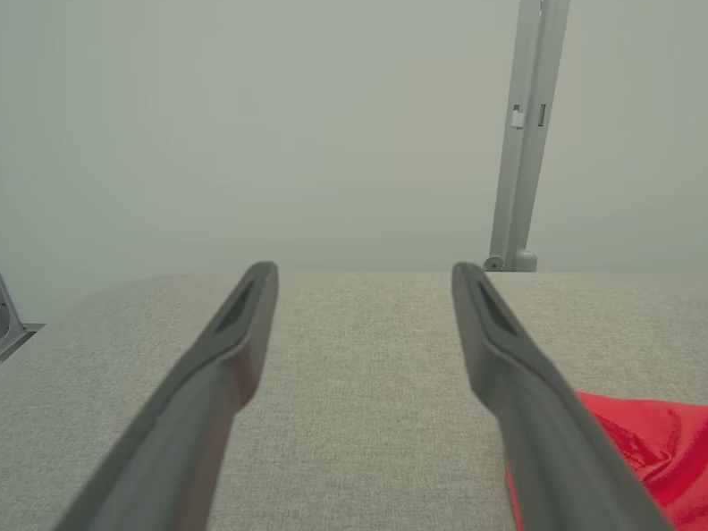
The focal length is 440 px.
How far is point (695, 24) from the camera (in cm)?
61.9
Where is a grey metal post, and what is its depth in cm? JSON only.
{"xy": [528, 117], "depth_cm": 69.0}
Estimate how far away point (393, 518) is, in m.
0.233
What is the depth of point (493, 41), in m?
0.637
